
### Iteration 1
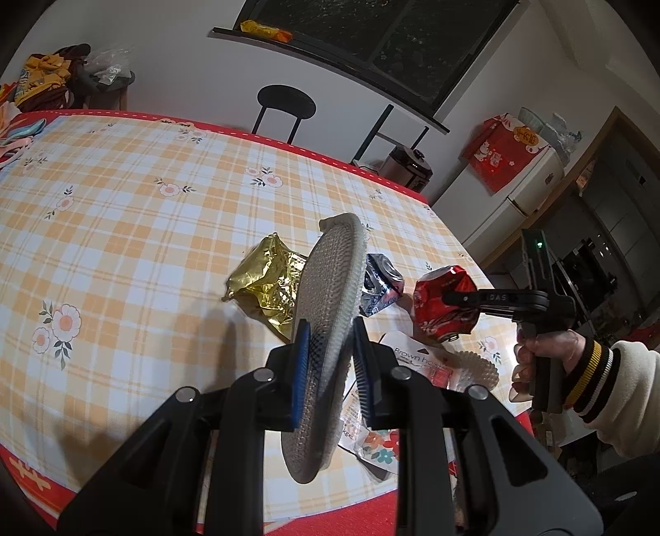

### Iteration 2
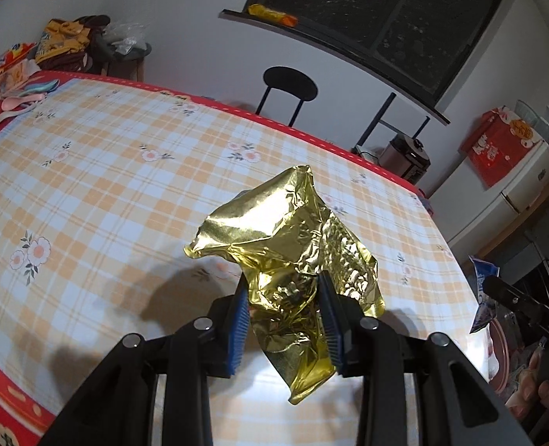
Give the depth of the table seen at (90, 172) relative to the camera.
~27.0 cm
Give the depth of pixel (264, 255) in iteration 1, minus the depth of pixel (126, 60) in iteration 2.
-43.9 cm
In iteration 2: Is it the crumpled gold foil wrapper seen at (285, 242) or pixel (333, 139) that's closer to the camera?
the crumpled gold foil wrapper seen at (285, 242)
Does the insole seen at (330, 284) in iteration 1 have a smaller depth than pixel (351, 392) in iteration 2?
yes
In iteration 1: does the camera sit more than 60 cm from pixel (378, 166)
yes
